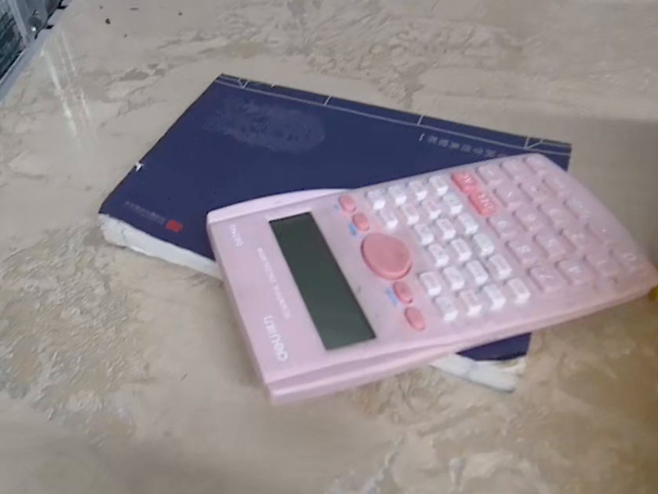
> is the camera less than 0.15 m away from the spot at (350, 177)
(Y/N)
N
> From where the camera stands, is the spot at (115, 117) or the spot at (238, 489) closer?
the spot at (238, 489)
> which one closer to camera, the spot at (544, 102) or the spot at (316, 235)?
the spot at (316, 235)
> how far away is the spot at (99, 343) from the camera in this shot
(Unit: m)
about 0.209 m
> The spot at (93, 460) — depth, in m?
about 0.177 m
> How far off is the spot at (115, 117) from the spot at (350, 177), in m?
about 0.151 m
